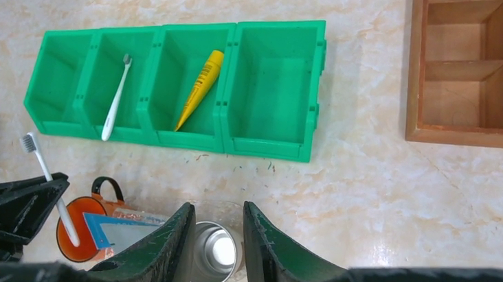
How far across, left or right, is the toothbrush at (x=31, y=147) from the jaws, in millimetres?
216 mm left.
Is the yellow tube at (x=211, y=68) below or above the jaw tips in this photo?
Above.
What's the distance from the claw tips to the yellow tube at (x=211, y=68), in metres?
Approx. 0.363 m.
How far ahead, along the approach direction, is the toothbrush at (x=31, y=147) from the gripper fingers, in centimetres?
Approx. 15.1 cm.
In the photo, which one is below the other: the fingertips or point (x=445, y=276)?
Point (x=445, y=276).
